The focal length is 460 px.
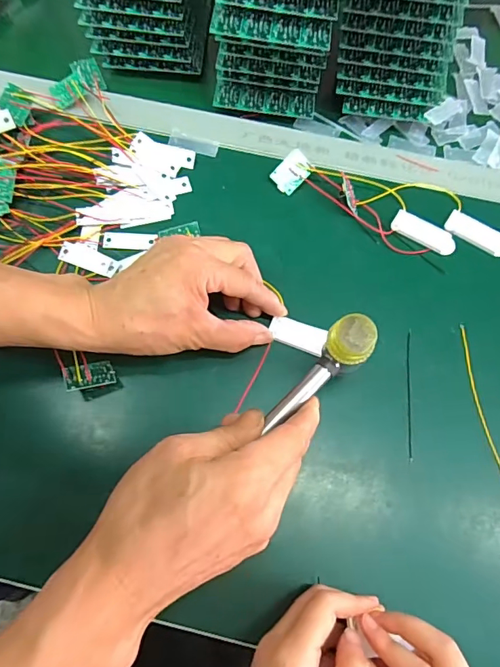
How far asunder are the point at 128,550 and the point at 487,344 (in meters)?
0.310

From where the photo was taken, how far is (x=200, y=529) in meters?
0.225

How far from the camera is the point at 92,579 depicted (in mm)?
212

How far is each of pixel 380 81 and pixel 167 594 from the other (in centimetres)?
46.7

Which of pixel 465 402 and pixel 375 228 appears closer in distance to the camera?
pixel 465 402

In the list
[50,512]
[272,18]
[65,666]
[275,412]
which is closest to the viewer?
[65,666]

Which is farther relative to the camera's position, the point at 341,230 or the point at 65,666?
the point at 341,230

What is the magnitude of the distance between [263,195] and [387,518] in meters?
0.293

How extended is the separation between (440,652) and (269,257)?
310 millimetres

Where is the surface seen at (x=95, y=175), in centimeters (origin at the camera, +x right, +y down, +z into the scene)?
(-14.1, -14.4, 41.6)

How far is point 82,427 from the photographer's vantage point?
15.52 inches

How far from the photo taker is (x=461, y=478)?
0.336 meters

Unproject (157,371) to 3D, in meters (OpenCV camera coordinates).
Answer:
(-0.076, 0.031, 0.375)

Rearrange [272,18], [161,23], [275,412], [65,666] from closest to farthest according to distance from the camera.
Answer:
[65,666]
[275,412]
[272,18]
[161,23]

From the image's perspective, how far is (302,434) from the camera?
27.2 cm

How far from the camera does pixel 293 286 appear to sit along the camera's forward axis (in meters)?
0.416

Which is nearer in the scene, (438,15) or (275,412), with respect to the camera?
(275,412)

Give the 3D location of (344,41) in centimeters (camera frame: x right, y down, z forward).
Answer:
(8.8, -27.3, 42.7)

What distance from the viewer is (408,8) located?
0.398 meters

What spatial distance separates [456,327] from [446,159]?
185mm

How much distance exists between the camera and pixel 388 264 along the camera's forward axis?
15.93 inches

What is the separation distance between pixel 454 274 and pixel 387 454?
0.170m

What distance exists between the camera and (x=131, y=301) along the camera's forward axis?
12.39 inches
